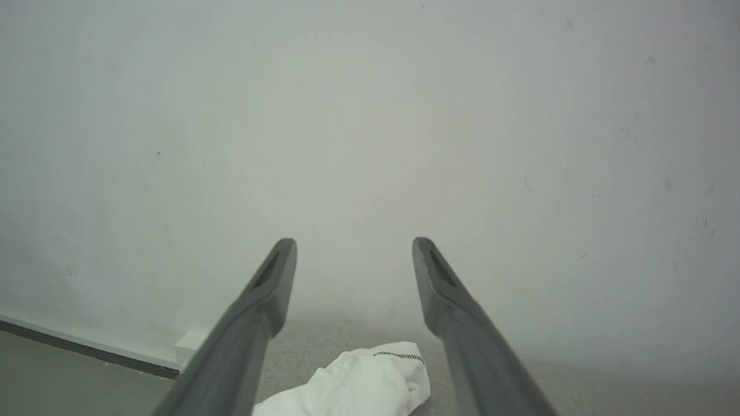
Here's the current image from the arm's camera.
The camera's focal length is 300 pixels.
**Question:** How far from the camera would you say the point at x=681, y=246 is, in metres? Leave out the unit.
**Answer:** 0.453

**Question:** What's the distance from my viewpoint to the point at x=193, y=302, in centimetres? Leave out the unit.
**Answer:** 66.1

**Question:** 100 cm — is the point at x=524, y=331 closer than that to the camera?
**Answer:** Yes

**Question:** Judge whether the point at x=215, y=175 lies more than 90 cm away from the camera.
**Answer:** No

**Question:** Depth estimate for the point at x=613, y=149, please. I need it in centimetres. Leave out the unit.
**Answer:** 42.8

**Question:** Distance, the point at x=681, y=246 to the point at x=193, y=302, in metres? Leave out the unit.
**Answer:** 0.919

